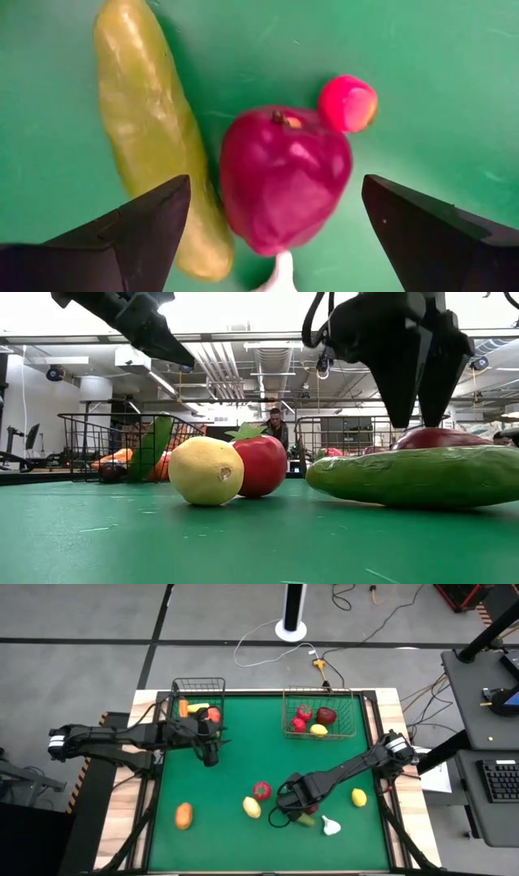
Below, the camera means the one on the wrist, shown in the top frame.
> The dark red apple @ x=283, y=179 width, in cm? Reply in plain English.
The breadth of the dark red apple @ x=283, y=179 is about 6 cm.
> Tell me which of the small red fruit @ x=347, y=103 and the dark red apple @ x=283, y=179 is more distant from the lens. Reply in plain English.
In terms of distance to the camera, between the small red fruit @ x=347, y=103 and the dark red apple @ x=283, y=179 the larger belongs to the small red fruit.
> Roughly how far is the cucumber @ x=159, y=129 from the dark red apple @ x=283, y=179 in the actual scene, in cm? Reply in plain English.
The cucumber @ x=159, y=129 and the dark red apple @ x=283, y=179 are 6 cm apart.
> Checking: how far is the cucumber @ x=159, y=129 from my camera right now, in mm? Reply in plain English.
The cucumber @ x=159, y=129 lies at roughly 126 mm from the camera.
